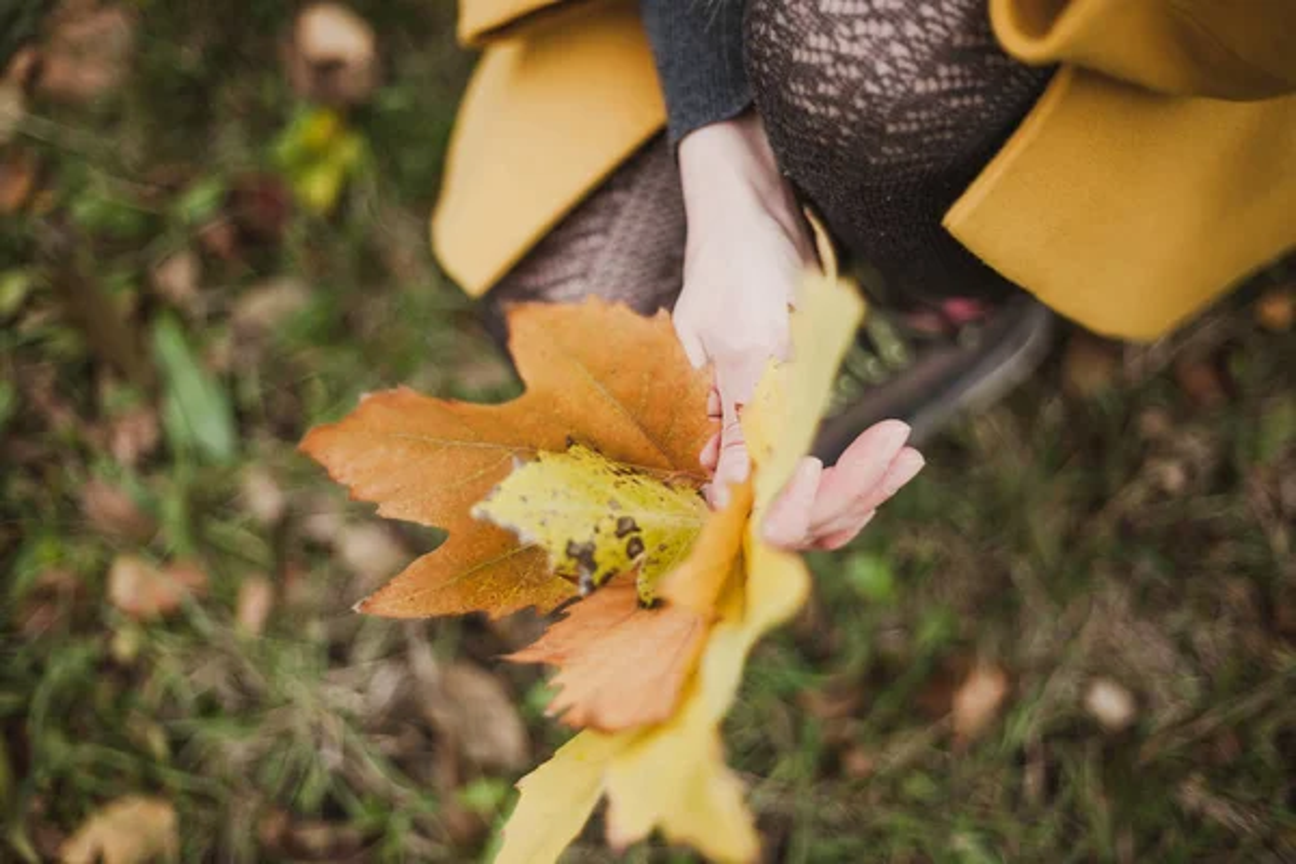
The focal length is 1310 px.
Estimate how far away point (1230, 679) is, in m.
0.634
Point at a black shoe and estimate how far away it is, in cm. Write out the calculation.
Pixel: (932, 368)
Edges: (819, 428), (1055, 320)
Apparent span = √((1055 - 819)² + (428 - 320)²) = 260 px
Actual span ≈ 13.0 cm
Distance = focal length × actual span / apparent span = 1310 × 13.0 / 260 = 65.5 cm
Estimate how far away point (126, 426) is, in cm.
70.1
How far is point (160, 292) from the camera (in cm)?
72.2
